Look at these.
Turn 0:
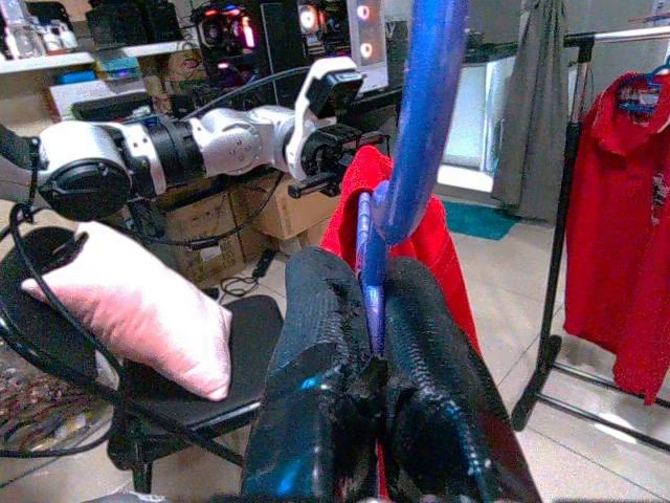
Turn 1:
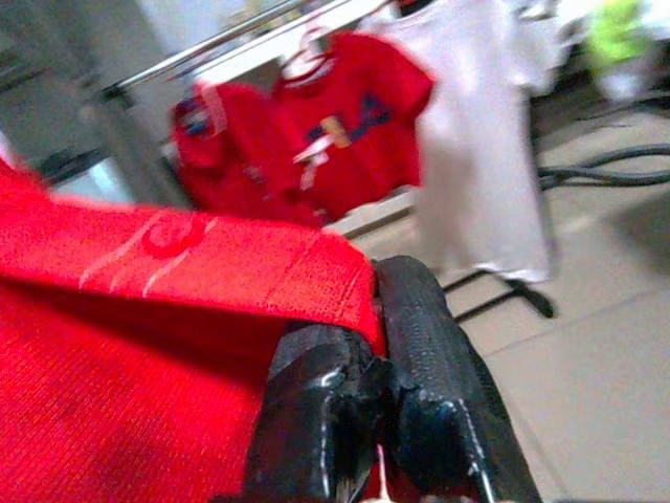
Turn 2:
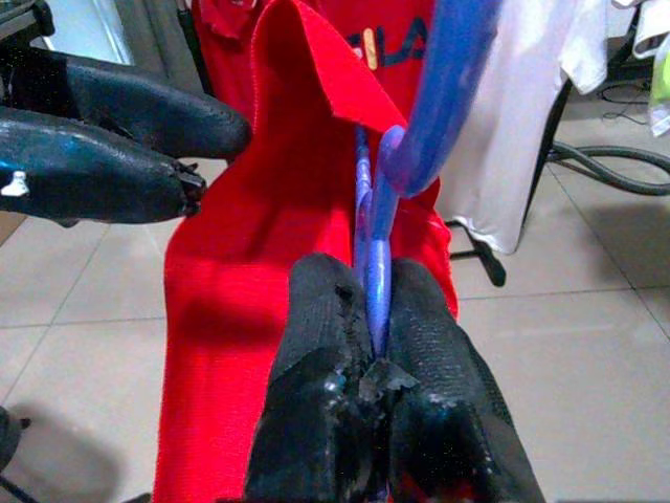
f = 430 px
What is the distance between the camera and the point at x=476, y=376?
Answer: 2.4 inches
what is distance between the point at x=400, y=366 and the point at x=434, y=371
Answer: 0.2 inches
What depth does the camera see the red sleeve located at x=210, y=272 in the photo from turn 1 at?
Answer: 3.1 inches
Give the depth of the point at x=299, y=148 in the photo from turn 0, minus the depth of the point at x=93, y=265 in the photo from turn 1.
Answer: 13.1 inches
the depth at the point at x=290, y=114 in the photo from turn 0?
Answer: 17.1 inches
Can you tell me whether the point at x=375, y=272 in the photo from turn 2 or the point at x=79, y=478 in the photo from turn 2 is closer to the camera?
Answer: The point at x=375, y=272 in the photo from turn 2
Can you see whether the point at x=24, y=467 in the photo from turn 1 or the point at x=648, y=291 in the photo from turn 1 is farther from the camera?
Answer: The point at x=648, y=291 in the photo from turn 1
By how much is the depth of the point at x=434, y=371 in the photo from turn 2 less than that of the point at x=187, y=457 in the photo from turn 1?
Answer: 1.3 inches
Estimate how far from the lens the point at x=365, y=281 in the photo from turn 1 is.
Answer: 3.5 inches
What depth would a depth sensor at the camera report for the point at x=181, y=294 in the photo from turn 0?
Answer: 33.1 inches
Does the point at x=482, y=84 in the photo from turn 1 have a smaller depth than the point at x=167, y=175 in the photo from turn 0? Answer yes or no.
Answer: No
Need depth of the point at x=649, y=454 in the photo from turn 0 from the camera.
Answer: 37.5 inches
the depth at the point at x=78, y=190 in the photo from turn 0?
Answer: 13.1 inches
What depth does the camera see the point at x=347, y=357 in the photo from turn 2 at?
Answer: 2.4 inches
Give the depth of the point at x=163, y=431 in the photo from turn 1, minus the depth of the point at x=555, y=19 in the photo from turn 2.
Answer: -28.2 inches
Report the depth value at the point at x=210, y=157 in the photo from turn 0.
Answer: 15.9 inches
